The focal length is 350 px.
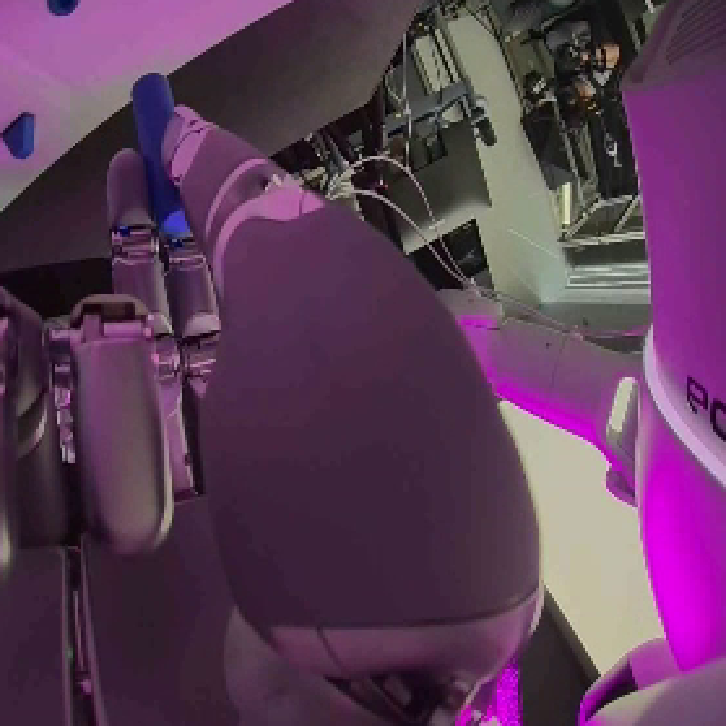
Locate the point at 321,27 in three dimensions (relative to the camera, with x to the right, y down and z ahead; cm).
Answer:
(-2.3, -23.9, 25.5)

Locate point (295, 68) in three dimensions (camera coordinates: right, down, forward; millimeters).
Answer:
(-59, -247, 310)

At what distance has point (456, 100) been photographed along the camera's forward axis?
4.257 ft

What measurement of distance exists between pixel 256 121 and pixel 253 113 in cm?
3.1

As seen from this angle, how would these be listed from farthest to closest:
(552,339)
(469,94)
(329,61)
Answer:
(469,94) → (552,339) → (329,61)

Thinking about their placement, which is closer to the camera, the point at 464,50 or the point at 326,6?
the point at 326,6

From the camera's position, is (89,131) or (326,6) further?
(326,6)

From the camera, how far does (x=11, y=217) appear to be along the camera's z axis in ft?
0.667

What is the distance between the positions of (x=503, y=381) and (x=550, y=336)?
7.4 cm

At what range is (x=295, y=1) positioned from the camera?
19.8cm

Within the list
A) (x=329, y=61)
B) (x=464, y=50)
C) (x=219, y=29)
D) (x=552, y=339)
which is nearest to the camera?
(x=219, y=29)

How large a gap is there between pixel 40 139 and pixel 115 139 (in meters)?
0.091

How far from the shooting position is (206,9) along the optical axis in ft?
0.476

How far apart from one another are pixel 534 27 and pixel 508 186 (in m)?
1.135

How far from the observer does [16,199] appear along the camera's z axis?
18.6 cm

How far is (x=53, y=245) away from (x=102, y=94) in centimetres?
31.5

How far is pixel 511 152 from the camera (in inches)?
108.06

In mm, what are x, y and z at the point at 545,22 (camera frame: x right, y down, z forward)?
(1333, -1635, 1748)

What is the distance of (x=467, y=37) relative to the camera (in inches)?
93.53

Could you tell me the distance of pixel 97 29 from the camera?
102mm

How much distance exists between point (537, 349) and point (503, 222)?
114.62 inches

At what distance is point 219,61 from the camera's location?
215 mm

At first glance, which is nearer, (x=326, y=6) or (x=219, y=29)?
(x=219, y=29)
